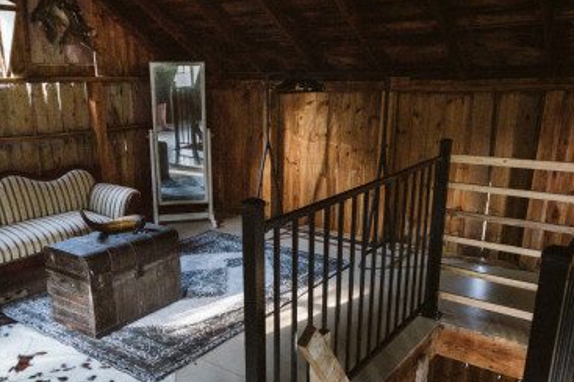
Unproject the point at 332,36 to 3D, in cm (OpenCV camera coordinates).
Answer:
(43, -147, 515)

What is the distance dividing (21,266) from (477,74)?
170 inches

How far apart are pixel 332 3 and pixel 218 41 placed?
6.18ft

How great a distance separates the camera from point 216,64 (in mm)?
6349

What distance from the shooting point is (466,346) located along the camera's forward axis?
3.44 metres

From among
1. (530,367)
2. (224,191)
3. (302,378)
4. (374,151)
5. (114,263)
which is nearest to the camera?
(530,367)

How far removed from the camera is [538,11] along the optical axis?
388 centimetres

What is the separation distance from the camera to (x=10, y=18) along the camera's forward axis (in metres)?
5.09

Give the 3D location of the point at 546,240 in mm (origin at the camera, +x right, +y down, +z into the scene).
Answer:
(2225, 437, 4482)

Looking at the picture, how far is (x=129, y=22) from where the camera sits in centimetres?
603

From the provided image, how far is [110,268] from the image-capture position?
338cm

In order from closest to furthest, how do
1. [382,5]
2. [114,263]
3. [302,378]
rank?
[302,378]
[114,263]
[382,5]

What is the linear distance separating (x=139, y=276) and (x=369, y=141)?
286 centimetres

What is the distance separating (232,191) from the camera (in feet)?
21.8

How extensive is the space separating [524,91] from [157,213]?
403 cm

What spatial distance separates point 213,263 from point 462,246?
2418mm

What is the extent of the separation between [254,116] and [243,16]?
125cm

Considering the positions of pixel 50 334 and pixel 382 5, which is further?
pixel 382 5

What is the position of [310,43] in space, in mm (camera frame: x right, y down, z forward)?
(228, -1480, 5372)

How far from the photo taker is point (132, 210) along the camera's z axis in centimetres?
506

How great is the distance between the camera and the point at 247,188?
6.47 metres

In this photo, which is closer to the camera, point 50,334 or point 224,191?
point 50,334

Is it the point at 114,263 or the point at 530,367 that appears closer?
the point at 530,367
